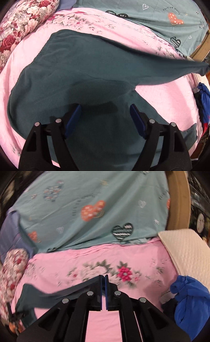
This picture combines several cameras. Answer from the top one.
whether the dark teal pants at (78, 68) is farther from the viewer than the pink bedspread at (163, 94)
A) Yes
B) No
B

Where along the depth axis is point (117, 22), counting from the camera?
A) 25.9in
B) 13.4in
B

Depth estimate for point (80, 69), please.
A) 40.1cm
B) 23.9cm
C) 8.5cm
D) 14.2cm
D

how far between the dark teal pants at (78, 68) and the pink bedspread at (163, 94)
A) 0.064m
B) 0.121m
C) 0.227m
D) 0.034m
C

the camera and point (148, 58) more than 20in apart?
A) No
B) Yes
A

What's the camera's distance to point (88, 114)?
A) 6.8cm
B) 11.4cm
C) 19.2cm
B

